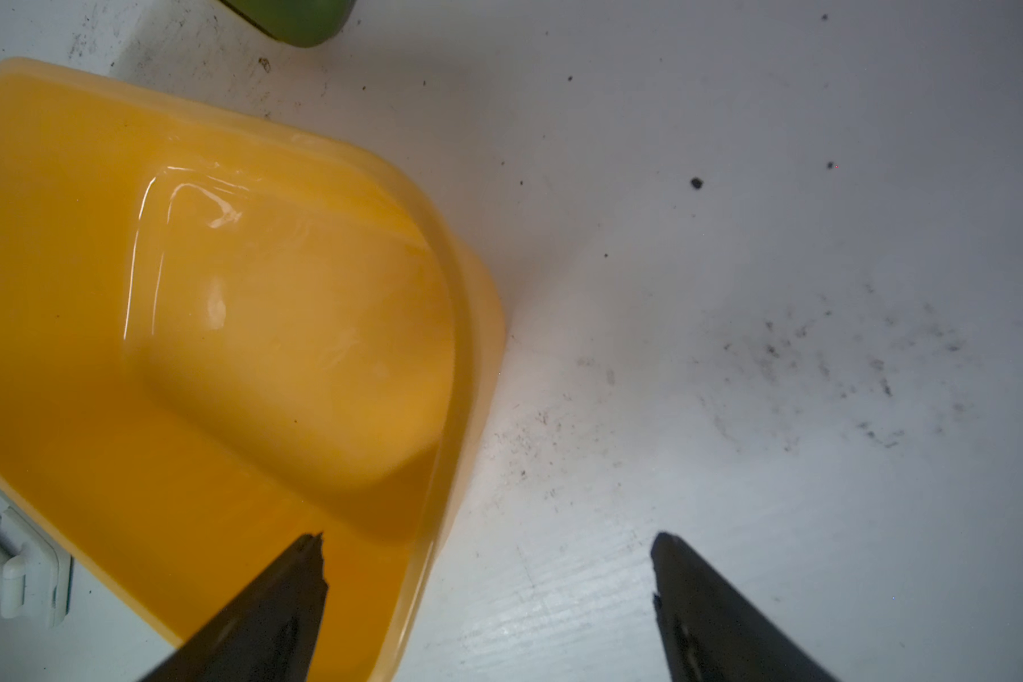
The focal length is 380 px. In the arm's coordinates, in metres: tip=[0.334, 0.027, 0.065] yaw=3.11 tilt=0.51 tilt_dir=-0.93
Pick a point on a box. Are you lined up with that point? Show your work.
Box: pixel (108, 354)
Spot straight below the gripper: (533, 464)
Gap right in the image: about -0.240 m
Gap up in the image: about 0.033 m
Image right, in the arm's axes = (cos(yaw), sin(yaw)) = (cos(3.11), sin(3.11)) = (-1.000, 0.032)
Image up, in the arm's axes = (-sin(yaw), cos(yaw)) = (-0.032, -1.000)
Move = gap right * image right + gap up * image up = -0.240 * (-1.000, 0.032) + 0.033 * (-0.032, -1.000) = (0.239, -0.041) m
Goal = tip + move = (0.334, 0.027) + (0.239, -0.041) = (0.573, -0.014) m
Length of the move = sqrt(0.239^2 + (-0.041)^2) = 0.242 m
Lined up (within 0.02 m)? 0.242 >= 0.02, so no
